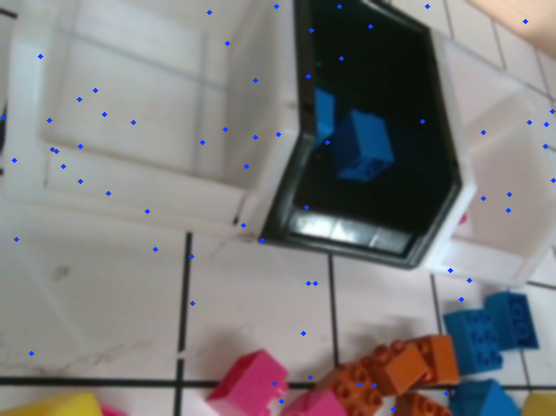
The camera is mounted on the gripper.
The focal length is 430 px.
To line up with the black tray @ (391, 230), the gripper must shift right.
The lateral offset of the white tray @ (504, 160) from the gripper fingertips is 18 centimetres to the right.
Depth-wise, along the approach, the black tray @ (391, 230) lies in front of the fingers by 18 centimetres.
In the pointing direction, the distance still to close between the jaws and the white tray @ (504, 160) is 31 centimetres.
